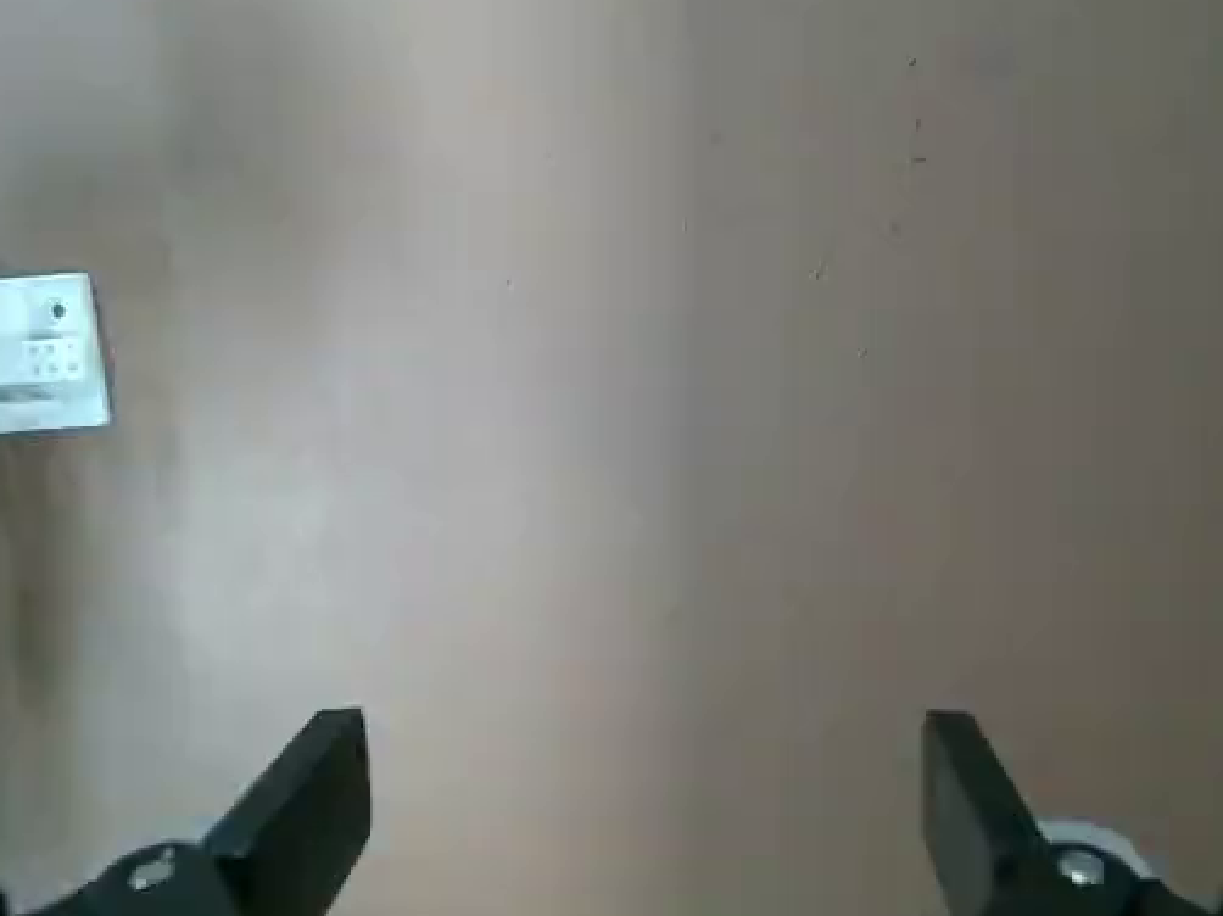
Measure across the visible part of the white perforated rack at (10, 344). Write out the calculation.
Actual span ≈ 10.1 cm
Opposite edges: (15, 278), (15, 432)
Span in pixels = 432 − 278 = 154 px
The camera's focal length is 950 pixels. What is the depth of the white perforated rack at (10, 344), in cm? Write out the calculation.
Depth = focal length × actual span ÷ span in pixels = 950 × 10.1 ÷ 154 = 62.3 cm
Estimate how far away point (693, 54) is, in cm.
57.2
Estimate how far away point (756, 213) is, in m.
0.580
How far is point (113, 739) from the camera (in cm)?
65.2
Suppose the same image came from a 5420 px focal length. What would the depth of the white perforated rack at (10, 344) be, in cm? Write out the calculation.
Depth = focal length × actual span ÷ span in pixels = 5420 × 10.1 ÷ 154 = 355.5 cm
